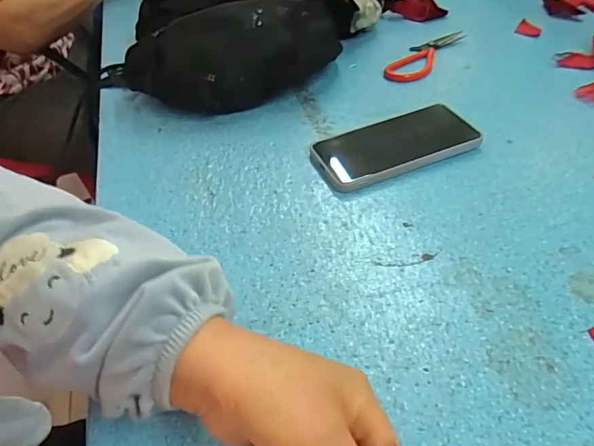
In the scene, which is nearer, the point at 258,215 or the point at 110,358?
the point at 110,358

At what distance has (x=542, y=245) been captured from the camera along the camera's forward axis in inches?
14.41

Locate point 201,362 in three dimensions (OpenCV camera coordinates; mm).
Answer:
(-46, 66, 215)

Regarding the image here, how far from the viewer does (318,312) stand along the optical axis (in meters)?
0.335

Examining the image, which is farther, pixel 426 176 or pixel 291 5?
pixel 291 5

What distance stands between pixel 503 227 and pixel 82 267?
32.4 centimetres

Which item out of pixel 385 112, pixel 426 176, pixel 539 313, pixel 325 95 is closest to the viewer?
pixel 539 313

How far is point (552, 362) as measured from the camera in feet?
0.977

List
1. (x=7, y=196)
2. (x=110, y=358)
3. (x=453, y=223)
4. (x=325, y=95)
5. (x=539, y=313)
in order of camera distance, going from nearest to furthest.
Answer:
(x=110, y=358) < (x=7, y=196) < (x=539, y=313) < (x=453, y=223) < (x=325, y=95)

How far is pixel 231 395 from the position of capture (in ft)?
0.678

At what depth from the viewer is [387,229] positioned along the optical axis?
38.9 centimetres

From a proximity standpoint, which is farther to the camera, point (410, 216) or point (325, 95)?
point (325, 95)

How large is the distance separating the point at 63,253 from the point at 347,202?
0.814 ft

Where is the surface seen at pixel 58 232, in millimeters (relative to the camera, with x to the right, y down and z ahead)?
(-135, 5, 254)

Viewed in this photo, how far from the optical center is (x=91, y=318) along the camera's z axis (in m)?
0.220

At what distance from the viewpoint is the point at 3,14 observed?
0.670 m

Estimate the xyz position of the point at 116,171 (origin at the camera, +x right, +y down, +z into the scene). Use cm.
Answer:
(-18.9, -5.4, 47.1)

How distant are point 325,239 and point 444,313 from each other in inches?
4.45

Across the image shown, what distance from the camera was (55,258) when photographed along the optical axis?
236mm

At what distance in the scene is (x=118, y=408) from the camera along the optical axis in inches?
9.27

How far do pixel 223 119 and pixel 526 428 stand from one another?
0.417 meters

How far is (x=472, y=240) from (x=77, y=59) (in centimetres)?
87.9

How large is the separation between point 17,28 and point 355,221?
63.7 centimetres
